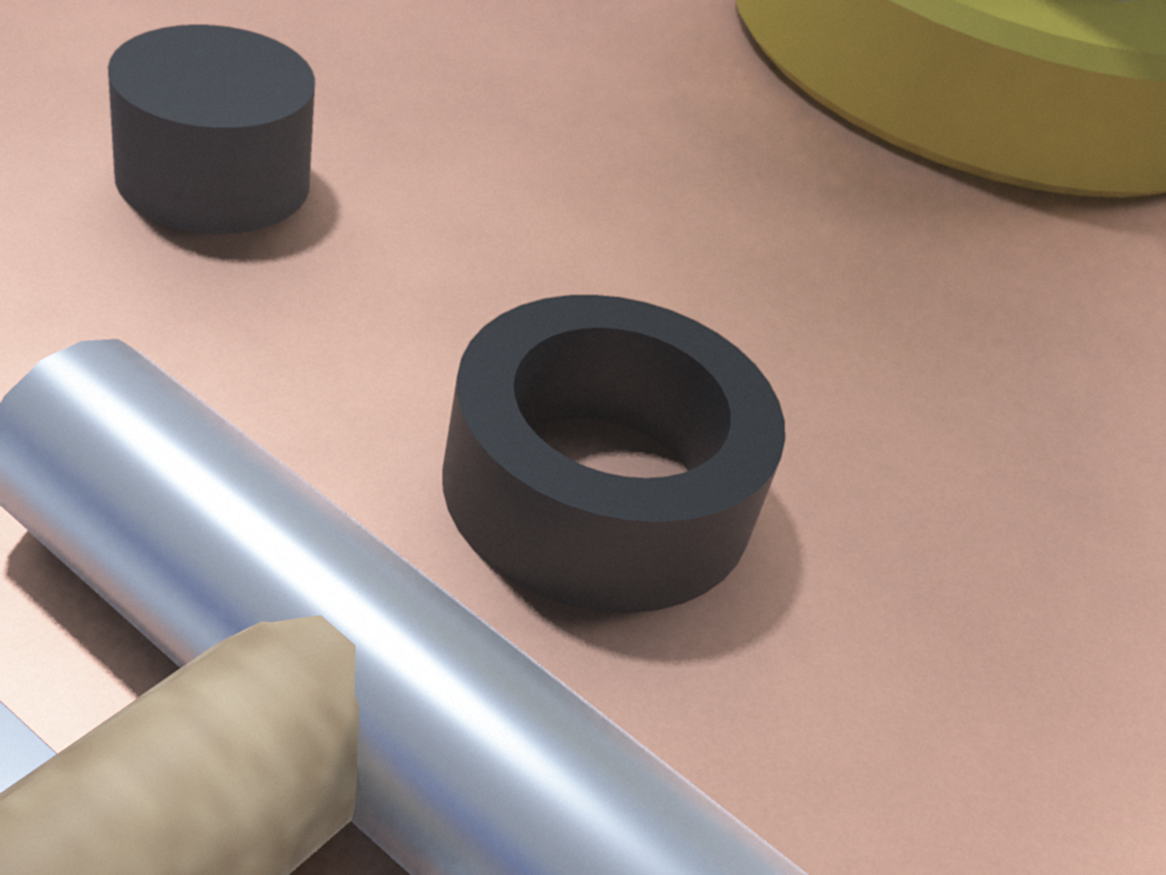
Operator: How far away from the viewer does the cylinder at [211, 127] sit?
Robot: It's roughly 22 centimetres from the lens.
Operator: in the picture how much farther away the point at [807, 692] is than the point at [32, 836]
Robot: Just about 6 centimetres.
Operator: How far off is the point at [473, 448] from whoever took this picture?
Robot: Looks like 19 centimetres.
